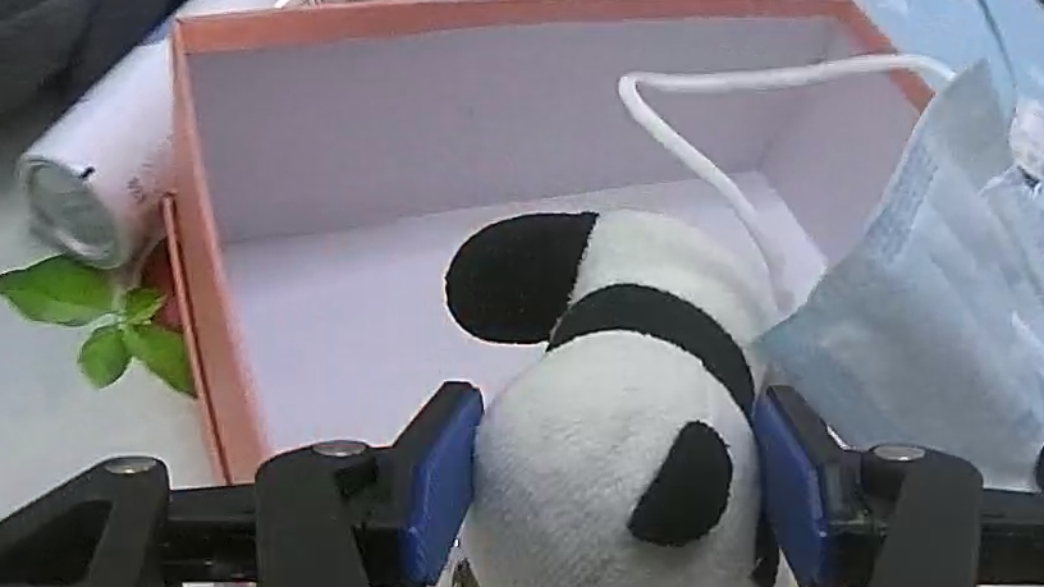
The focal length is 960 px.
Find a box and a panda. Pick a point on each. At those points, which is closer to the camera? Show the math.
Box: at (494, 99), depth ~ 39.3 cm
Panda: at (623, 444), depth ~ 12.7 cm
Compare the depths: 12.7 < 39.3
Answer: panda
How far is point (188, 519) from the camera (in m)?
0.089
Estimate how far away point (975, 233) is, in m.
0.207
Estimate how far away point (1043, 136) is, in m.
0.651
